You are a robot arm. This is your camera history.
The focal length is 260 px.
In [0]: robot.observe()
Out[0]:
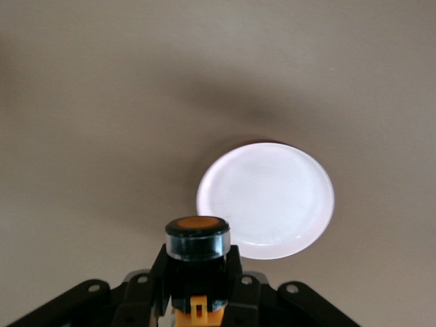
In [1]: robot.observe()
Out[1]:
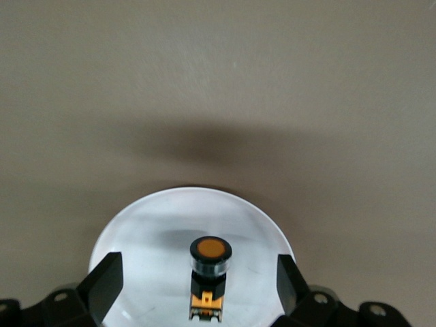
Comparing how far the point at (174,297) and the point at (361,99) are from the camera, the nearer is the point at (361,99).
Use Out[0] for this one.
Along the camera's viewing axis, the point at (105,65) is thirty-three centimetres out.
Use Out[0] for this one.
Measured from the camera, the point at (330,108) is thirty-three centimetres away.
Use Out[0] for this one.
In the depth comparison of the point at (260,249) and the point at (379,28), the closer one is the point at (379,28).
